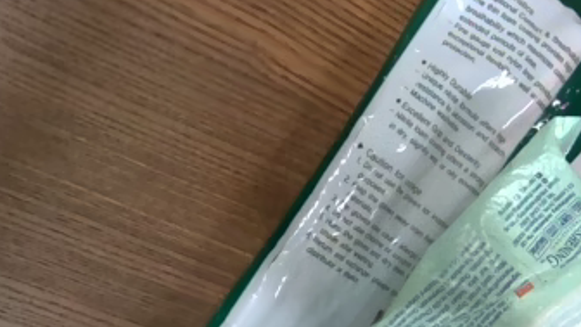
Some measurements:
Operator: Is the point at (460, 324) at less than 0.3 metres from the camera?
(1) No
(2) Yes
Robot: (2)
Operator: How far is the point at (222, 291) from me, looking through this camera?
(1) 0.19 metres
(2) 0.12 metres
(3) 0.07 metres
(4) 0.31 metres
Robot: (1)
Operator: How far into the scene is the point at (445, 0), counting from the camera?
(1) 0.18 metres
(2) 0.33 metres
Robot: (1)
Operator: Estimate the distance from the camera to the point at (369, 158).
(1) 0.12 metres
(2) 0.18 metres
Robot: (2)
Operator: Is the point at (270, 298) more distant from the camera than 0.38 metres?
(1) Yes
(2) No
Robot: (2)
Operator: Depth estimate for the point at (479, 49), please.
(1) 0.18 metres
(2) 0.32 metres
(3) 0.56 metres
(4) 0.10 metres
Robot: (1)
